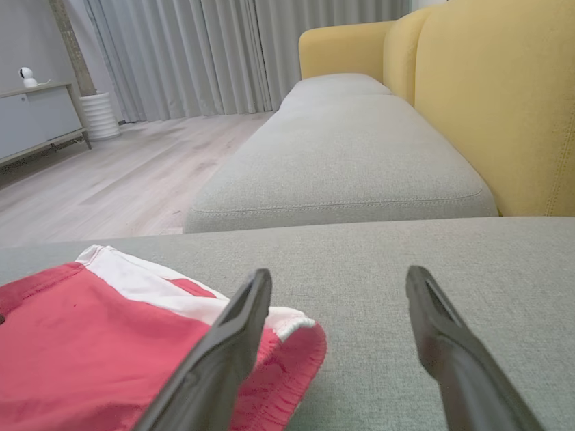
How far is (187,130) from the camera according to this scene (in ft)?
10.521

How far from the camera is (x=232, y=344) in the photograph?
80mm

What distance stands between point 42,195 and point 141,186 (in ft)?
1.848

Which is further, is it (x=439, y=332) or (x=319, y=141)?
(x=319, y=141)

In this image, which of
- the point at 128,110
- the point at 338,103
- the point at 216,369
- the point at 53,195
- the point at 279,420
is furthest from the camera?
the point at 128,110

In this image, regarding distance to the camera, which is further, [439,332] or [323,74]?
[323,74]

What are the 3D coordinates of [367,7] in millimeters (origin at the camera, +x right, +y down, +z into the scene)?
(735, -1893, 3177)

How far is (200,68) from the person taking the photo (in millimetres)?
3641

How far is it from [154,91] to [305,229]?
12.742 feet

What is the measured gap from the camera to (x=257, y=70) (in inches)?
139.76

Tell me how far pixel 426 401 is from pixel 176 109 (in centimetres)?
406.0

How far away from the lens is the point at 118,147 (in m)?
2.861

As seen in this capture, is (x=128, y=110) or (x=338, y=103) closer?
(x=338, y=103)

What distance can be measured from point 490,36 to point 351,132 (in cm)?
33.6

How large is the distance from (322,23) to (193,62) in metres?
1.316

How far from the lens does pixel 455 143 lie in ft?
2.765

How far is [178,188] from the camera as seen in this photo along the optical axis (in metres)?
1.792

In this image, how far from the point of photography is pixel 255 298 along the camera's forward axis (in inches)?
3.71

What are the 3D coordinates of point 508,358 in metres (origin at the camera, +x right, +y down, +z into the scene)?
(0.138, 0.090, 0.186)

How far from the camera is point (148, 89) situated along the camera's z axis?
3807mm

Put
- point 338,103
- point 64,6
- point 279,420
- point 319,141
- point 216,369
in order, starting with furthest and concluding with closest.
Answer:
point 64,6 > point 338,103 > point 319,141 > point 279,420 > point 216,369

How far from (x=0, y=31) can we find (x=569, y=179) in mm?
3472

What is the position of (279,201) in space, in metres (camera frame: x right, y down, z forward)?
(-0.013, -0.022, 0.580)
